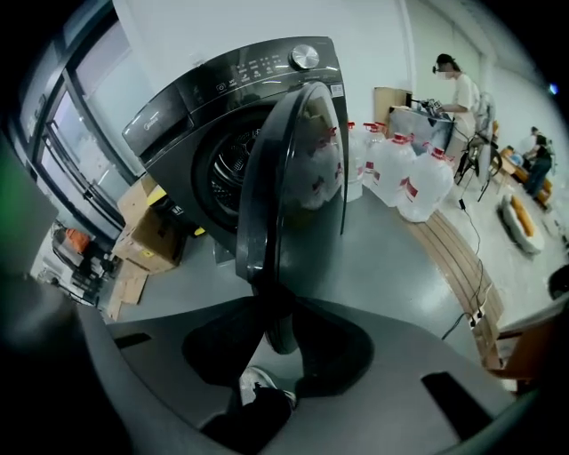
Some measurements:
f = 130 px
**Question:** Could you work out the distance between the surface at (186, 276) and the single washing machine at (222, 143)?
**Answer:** ~102.2 centimeters

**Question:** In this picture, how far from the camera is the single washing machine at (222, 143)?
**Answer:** ~27.6 centimeters

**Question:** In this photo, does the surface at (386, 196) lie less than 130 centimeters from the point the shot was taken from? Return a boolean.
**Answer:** true

